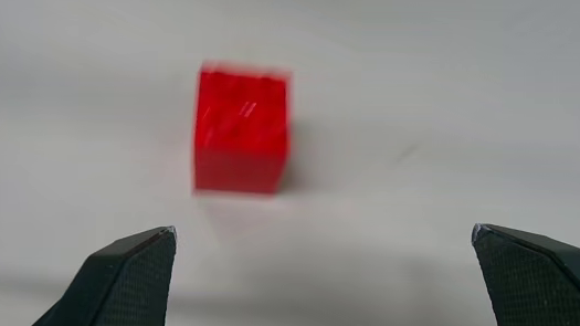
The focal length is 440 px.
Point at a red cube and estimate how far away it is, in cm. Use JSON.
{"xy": [243, 129], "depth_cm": 14.1}
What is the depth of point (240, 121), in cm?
14.2
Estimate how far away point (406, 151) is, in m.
0.18
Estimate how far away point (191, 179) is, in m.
0.17
